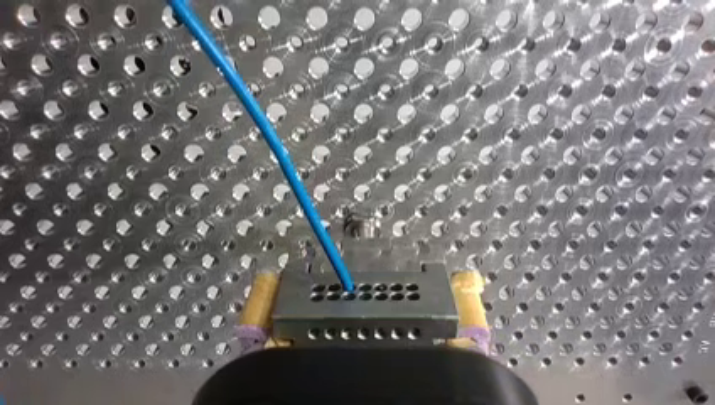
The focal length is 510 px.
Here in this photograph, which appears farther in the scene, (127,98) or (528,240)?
(528,240)

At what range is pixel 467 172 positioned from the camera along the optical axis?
0.247 metres

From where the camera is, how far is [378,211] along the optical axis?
256mm

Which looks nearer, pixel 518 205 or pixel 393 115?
pixel 393 115

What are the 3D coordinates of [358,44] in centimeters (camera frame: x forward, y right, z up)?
(21.8, -0.1, 7.4)

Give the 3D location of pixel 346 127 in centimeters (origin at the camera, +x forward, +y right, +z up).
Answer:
(23.5, -0.6, 4.1)

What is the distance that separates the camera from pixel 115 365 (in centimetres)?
29.8

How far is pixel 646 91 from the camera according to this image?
0.230m

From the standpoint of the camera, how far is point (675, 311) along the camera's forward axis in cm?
28.7

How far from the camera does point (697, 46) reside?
22.1 cm

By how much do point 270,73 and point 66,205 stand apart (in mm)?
123

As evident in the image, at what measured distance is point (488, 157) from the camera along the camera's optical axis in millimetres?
244

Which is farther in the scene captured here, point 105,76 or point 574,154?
point 574,154

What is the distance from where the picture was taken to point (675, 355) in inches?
11.88

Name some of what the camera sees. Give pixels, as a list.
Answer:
- grey multi-hole connector (363, 296)

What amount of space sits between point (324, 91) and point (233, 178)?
0.201ft

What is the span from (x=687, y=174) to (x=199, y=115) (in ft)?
0.770

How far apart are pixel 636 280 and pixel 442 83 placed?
0.513ft
